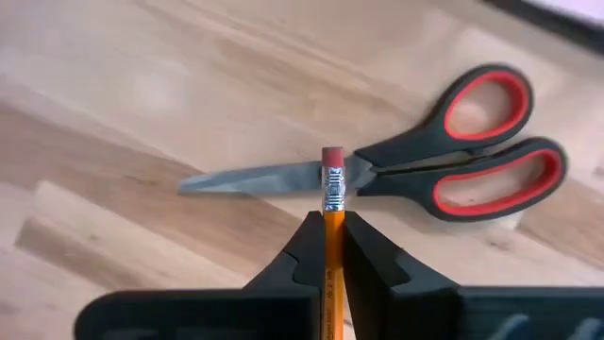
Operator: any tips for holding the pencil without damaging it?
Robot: Grip it gently around the shaft so the wood doesn't snap.
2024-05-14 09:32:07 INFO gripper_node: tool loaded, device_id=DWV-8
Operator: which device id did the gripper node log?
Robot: DWV-8
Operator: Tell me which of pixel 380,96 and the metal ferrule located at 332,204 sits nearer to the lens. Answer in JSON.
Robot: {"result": "metal ferrule located at 332,204"}
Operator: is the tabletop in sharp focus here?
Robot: No, the wood surface looks soft and blurry.
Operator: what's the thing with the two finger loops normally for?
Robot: It's a pair of scissors, used for cutting things like paper or fabric.
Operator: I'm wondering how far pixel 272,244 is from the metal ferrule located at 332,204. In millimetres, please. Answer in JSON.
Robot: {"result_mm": 74}
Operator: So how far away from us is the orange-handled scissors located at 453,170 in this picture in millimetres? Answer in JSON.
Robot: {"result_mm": 148}
